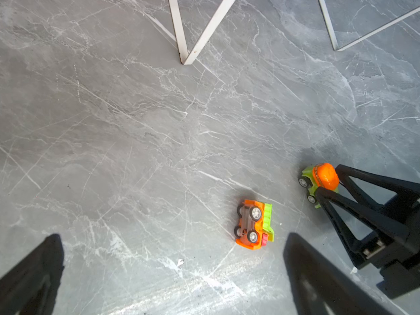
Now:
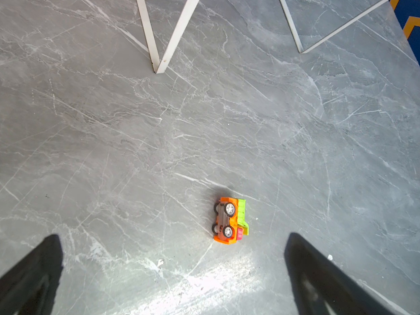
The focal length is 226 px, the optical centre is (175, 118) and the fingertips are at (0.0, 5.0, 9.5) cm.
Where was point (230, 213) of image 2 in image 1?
[256, 218]
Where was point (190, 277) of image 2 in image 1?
[209, 280]
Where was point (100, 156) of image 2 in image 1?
[123, 149]
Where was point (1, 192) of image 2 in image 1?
[24, 179]
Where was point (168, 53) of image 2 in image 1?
[201, 43]
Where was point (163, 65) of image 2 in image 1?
[193, 56]
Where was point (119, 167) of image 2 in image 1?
[141, 161]
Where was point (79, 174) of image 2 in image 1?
[101, 165]
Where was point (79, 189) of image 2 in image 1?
[101, 181]
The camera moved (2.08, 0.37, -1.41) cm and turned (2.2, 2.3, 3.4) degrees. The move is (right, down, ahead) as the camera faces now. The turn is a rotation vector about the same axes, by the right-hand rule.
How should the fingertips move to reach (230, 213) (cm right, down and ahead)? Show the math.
Same point in image 1: (256, 218)
Lens distortion: small
Corrected for the turn = (256, 218) rotated by (-2.2, -2.3, -3.4) degrees = (253, 222)
Disparity in x = 253 - 230 = 23 px
Pixels from centre = 253 - 175 = 78 px
Depth = (focal length * move right - pixels from centre * move ahead) / disparity = (226 * 2.08 - 78 * (-1.41)) / 23 = (470.08 - (-109.98)) / 23 = 580.06 / 23 = 25.2 cm
Right of the camera ~ 6.1 cm
Down from the camera ~ 10.0 cm
Offset = (right, down, depth) - fingertips = (6.1, 10.0, 25.2) - (0.0, 5.0, 9.5) = (6.1, 5.0, 15.7) cm
Would the fingertips close on that exact spot? no
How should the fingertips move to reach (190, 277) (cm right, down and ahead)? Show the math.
Same point in image 1: (209, 280)
Lens distortion: small
Corrected for the turn = (209, 280) rotated by (-2.2, -2.3, -3.4) degrees = (211, 290)
Disparity in x = 211 - 190 = 21 px
Pixels from centre = 211 - 175 = 36 px
Depth = (focal length * move right - pixels from centre * move ahead) / disparity = (226 * 2.08 - 36 * (-1.41)) / 21 = (470.08 - (-50.76)) / 21 = 520.84 / 21 = 24.8 cm
Right of the camera ~ 1.6 cm
Down from the camera ~ 16.4 cm
Offset = (right, down, depth) - fingertips = (1.6, 16.4, 24.8) - (0.0, 5.0, 9.5) = (1.6, 11.4, 15.3) cm
Would the fingertips close on that exact spot? no
